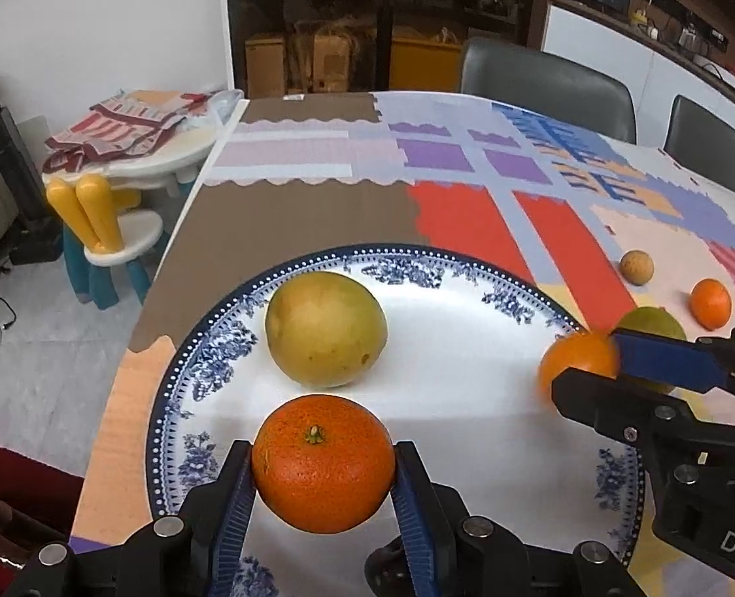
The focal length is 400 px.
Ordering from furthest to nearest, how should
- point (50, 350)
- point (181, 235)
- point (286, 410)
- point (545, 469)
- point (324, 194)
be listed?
point (50, 350)
point (324, 194)
point (181, 235)
point (545, 469)
point (286, 410)

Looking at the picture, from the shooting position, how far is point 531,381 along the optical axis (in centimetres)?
17.8

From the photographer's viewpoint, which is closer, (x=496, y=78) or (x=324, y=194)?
(x=324, y=194)

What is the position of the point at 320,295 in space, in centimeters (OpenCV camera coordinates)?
(-1.7, -0.1, 14.7)

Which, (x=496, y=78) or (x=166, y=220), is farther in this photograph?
(x=166, y=220)

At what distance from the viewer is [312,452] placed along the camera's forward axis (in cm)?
9.0

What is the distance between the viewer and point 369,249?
0.23 metres

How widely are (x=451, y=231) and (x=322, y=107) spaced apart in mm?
281

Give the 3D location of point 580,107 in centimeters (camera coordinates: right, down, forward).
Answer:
(36.8, -33.4, 56.3)

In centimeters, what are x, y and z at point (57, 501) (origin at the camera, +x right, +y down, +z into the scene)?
(-25.0, 15.8, 22.2)

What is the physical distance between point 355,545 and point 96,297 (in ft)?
4.27

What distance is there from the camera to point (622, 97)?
1.835 feet

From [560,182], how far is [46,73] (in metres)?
1.74

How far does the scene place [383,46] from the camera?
951mm

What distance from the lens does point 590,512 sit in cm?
12.8

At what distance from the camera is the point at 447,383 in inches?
6.94

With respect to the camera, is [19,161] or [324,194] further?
[19,161]

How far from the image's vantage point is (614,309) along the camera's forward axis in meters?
0.23

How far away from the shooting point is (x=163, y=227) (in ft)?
3.61

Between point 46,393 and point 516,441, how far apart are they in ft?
4.09

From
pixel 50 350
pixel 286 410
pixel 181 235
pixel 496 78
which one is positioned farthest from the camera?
pixel 50 350

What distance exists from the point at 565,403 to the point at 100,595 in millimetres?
147

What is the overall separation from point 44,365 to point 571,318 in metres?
1.35
